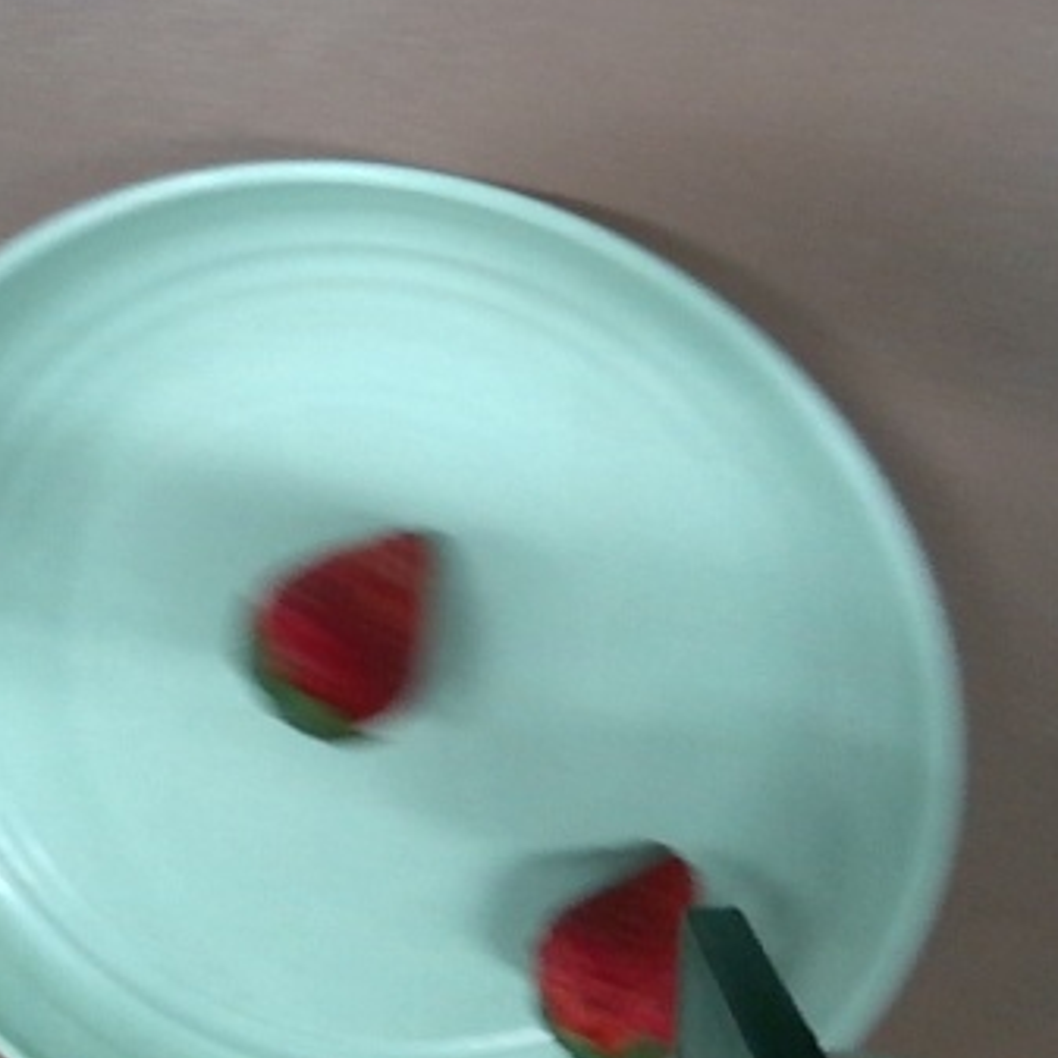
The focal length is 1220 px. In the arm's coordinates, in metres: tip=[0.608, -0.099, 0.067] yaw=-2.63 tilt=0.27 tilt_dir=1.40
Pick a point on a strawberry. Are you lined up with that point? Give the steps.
Strawberry: pixel (610, 949)
Spot straight below the gripper: (404, 744)
Offset right in the image ~ 0.038 m
Offset up in the image ~ -0.030 m
Image right, in the arm's axes = (cos(yaw), sin(yaw)) = (cos(-2.63), sin(-2.63)) = (-0.872, -0.490)
Image up, in the arm's axes = (-sin(yaw), cos(yaw)) = (0.490, -0.872)
Move = offset right * image right + offset up * image up = 0.038 * (-0.872, -0.490) + (-0.030) * (0.490, -0.872) = (-0.048, 0.008) m
New position = tip + move = (0.608, -0.099) + (-0.048, 0.008) = (0.560, -0.091) m
Distance to move = sqrt((-0.048)**2 + 0.008**2) = 0.049 m
Lined up (within 0.02 m)? 0.049 >= 0.02, so no
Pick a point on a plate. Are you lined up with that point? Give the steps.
Plate: pixel (246, 933)
Spot straight below the gripper: (404, 744)
Offset right in the image ~ -0.034 m
Offset up in the image ~ -0.045 m
Image right, in the arm's axes = (cos(yaw), sin(yaw)) = (cos(-2.63), sin(-2.63)) = (-0.872, -0.490)
Image up, in the arm's axes = (-sin(yaw), cos(yaw)) = (0.490, -0.872)
Move = offset right * image right + offset up * image up = -0.034 * (-0.872, -0.490) + (-0.045) * (0.490, -0.872) = (0.008, 0.056) m
New position = tip + move = (0.608, -0.099) + (0.008, 0.056) = (0.616, -0.043) m
Distance to move = sqrt(0.008**2 + 0.056**2) = 0.057 m
Lined up (within 0.02 m)? 0.057 >= 0.02, so no
